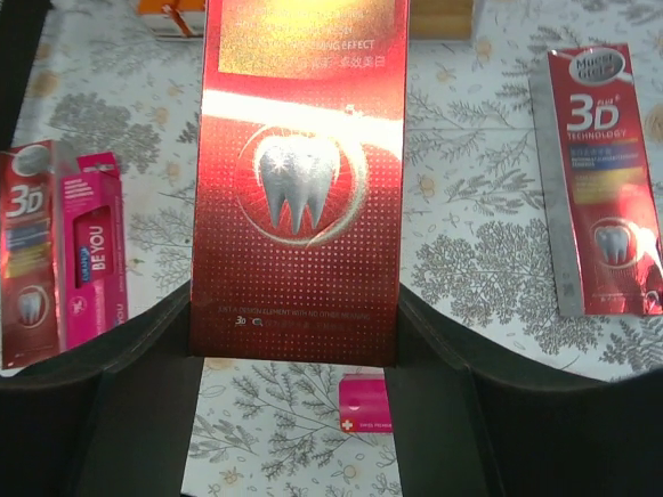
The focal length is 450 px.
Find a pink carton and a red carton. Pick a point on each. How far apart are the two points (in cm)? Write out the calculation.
Pink carton: pixel (96, 298), depth ≈ 36.8 cm
Red carton: pixel (299, 220), depth ≈ 11.8 cm
Gap across the image ≈ 17.7 cm
Depth gap = 36.8 - 11.8 = 25.0 cm
Distance = sqrt(gap across the image^2 + depth gap^2) = sqrt(17.7^2 + 25.0^2) = 30.6 cm
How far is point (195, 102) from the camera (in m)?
0.424
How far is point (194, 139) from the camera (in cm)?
41.7
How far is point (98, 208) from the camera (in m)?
0.390
